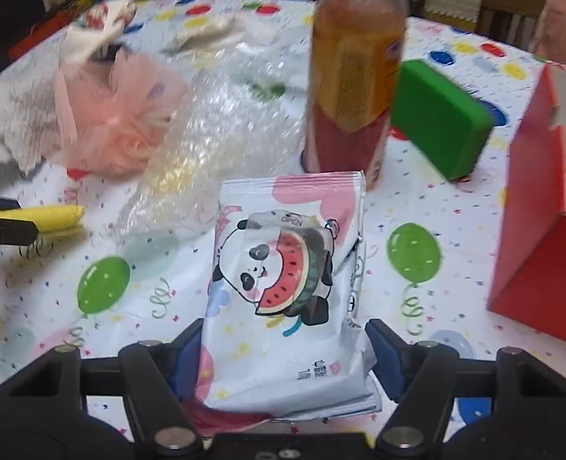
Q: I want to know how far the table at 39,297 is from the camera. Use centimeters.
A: The camera is 26 cm from the table at 39,297.
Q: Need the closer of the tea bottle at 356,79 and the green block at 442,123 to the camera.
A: the tea bottle
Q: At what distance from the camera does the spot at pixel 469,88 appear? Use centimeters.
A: 42 cm, roughly.
